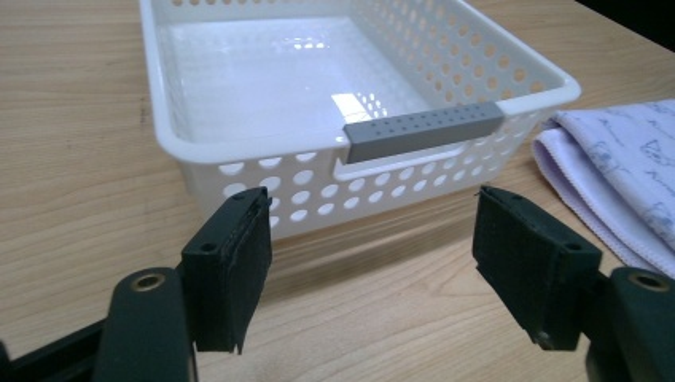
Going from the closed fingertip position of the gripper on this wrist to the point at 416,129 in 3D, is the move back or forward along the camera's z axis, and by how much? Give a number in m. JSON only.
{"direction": "forward", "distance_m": 0.025}

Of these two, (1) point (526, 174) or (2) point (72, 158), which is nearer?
(2) point (72, 158)

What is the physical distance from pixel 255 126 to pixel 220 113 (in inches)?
1.15

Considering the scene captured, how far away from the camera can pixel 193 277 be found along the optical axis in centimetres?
6.8

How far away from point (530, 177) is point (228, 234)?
9.81 inches

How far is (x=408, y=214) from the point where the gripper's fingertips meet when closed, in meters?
0.11

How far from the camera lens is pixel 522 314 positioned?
3.10 inches

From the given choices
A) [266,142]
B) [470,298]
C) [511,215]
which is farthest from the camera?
[470,298]

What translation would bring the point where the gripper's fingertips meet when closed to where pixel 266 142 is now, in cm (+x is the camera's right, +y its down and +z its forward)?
(-3.5, -2.5, 0.9)

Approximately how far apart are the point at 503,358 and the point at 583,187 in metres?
0.14

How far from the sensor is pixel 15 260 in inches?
6.52

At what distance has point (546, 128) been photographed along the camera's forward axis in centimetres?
26.8

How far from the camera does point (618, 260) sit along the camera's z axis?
0.21m

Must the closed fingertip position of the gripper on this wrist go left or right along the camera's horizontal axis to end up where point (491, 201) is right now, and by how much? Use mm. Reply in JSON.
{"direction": "right", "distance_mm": 31}

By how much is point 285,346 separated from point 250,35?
0.956 feet

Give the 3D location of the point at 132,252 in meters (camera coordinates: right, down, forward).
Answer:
(-0.105, 0.031, 0.176)

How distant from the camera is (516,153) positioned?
274 millimetres

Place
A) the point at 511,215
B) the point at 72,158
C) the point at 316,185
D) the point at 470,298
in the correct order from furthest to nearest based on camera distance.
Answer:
the point at 72,158 → the point at 470,298 → the point at 316,185 → the point at 511,215

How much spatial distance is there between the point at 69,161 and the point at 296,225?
5.92 inches

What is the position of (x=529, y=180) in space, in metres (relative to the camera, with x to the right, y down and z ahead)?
(0.141, -0.008, 0.254)

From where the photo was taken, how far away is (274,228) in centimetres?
17.0

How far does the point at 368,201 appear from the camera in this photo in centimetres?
18.6

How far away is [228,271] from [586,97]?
0.41 metres

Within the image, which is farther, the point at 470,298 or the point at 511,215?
the point at 470,298

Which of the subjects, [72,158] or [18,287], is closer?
[18,287]

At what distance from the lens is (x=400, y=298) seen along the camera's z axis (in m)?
0.18

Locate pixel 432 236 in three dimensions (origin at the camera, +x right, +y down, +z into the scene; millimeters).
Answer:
(57, 27, 209)
